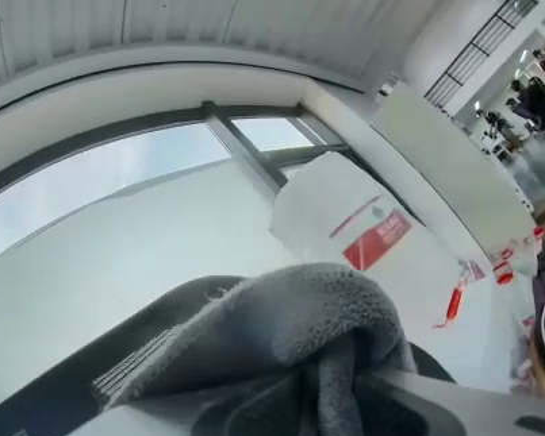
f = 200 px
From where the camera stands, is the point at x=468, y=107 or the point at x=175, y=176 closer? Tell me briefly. It looks like the point at x=175, y=176 is nearer.
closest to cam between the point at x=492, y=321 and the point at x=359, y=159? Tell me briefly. Looks like the point at x=492, y=321.
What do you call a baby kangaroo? A joey
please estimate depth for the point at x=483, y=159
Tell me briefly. Its depth is about 88.3 cm.
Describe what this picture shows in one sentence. A gripper holds a grey fuzzy cloth near a white surface, with a white plastic bag with red printing, some small red items and windows behind it in a bright indoor space.
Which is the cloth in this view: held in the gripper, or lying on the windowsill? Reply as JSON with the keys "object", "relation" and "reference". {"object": "cloth", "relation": "in", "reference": "gripper"}
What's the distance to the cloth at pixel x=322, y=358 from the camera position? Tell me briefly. Its depth is about 7.5 cm.
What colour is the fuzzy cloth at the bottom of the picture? The cloth is grey.
